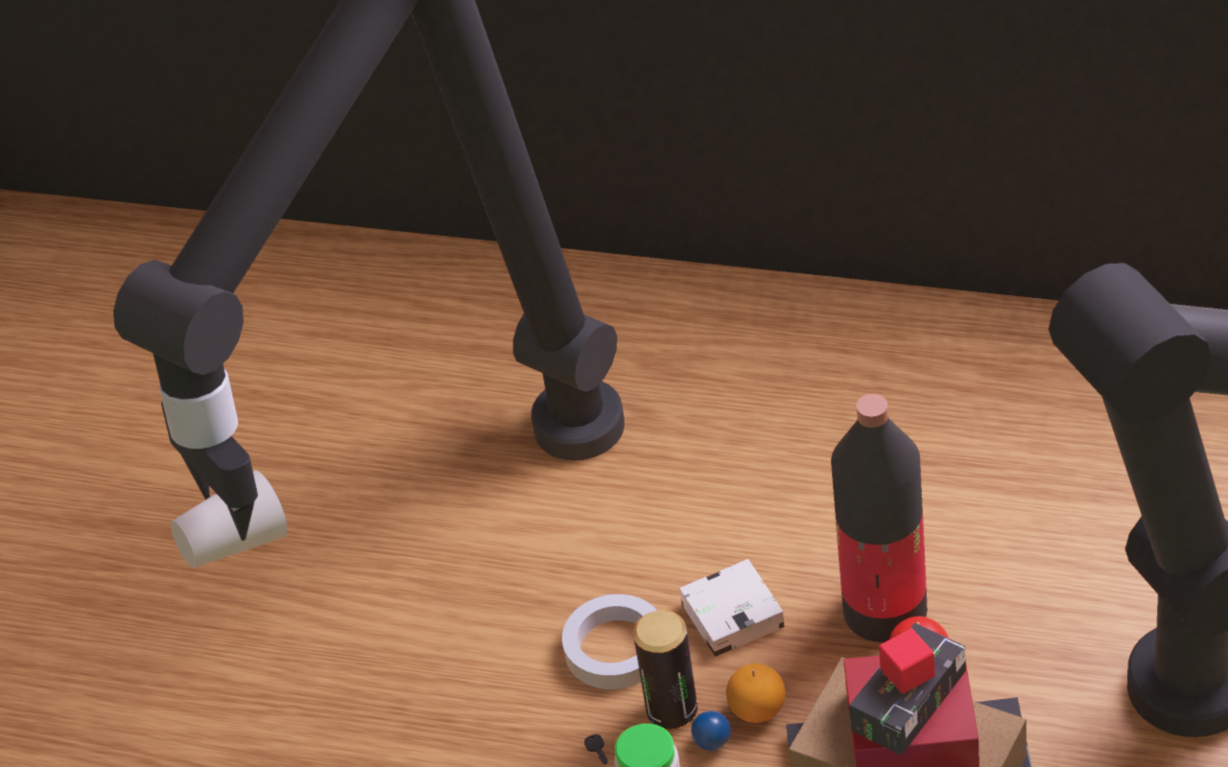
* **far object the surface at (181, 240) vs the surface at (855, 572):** The surface at (181, 240)
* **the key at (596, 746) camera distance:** 2.85 metres
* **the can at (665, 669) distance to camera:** 2.78 metres
